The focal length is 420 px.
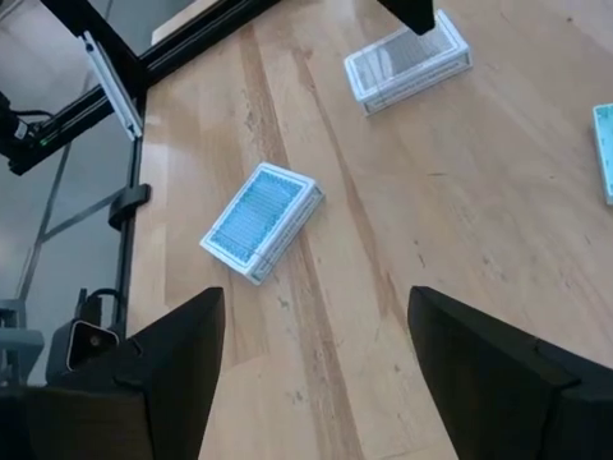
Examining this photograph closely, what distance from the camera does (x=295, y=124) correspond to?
0.394 meters

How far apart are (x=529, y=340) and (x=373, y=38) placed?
392mm

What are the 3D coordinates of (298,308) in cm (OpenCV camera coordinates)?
(-0.6, 5.4, 28.6)

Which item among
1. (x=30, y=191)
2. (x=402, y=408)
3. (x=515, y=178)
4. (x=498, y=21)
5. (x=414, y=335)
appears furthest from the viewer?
(x=30, y=191)

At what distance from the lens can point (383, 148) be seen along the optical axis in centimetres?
32.7

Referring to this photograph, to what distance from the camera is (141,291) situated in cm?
36.9

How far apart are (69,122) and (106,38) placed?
0.169m

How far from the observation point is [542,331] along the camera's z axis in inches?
8.48

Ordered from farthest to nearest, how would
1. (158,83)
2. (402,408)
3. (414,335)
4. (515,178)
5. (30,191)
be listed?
(30,191) → (158,83) → (515,178) → (402,408) → (414,335)

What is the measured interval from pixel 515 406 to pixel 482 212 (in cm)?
21.4

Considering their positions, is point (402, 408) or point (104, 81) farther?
point (104, 81)

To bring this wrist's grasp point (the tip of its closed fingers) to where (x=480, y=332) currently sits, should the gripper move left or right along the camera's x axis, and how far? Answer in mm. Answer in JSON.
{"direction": "right", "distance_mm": 30}

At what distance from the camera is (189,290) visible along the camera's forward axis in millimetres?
342

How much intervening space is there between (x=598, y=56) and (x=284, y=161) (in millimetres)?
237

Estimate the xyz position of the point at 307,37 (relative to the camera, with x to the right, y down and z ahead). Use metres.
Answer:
(0.000, -0.217, 0.466)

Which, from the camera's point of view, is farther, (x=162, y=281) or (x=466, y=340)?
(x=162, y=281)

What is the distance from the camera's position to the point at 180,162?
1.480 ft

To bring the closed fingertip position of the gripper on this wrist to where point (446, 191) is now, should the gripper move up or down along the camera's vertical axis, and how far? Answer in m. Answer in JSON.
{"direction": "up", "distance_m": 0.045}

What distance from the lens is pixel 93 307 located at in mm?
345

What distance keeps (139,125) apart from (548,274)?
1.615ft

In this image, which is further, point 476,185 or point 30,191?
point 30,191

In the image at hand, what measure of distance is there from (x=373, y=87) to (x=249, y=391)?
25.7 cm

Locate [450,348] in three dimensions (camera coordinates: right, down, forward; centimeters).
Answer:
(2.9, 2.4, 8.7)

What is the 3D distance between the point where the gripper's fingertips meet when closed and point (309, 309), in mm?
176

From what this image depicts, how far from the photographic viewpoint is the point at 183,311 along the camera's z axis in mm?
86

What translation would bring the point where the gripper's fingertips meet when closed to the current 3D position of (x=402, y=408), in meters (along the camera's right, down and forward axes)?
(0.049, 0.077, 0.115)

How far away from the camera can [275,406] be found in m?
0.256
